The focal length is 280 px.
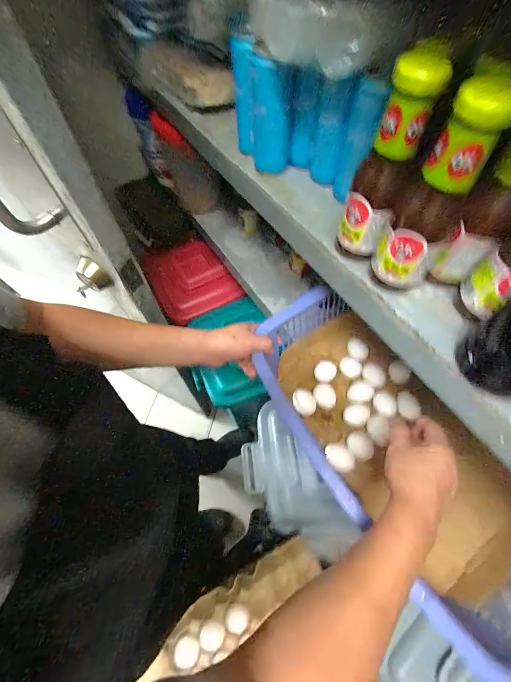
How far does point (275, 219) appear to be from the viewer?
44.5 cm

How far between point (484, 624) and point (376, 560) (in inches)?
9.15

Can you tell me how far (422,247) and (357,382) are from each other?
0.353 m

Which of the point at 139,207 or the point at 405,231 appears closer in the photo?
the point at 405,231

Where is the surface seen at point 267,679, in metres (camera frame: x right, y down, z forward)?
(0.009, 0.257, 0.213)

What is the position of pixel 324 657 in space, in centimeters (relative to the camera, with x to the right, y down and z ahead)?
(5.5, 25.1, 22.2)

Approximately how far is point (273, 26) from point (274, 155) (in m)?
0.159

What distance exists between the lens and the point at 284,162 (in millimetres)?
502

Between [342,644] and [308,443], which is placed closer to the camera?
[342,644]

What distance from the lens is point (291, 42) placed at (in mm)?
366

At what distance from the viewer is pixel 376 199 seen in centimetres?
31.0

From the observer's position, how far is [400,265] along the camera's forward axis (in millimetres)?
300

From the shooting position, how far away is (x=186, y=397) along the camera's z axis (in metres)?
1.283

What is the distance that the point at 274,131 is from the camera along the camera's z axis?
45.1 cm

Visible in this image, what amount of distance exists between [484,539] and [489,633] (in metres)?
0.144

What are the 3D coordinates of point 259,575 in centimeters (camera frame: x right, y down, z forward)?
(0.8, 45.4, 54.3)

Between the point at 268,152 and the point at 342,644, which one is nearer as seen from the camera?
the point at 342,644

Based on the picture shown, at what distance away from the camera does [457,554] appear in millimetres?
456

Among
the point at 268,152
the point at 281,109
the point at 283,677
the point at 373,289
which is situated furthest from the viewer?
the point at 268,152

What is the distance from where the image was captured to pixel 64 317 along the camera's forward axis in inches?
14.11

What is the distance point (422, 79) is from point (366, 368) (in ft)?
1.505

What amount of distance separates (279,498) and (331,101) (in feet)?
2.534

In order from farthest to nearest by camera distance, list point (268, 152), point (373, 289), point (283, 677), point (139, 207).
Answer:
point (139, 207)
point (268, 152)
point (373, 289)
point (283, 677)
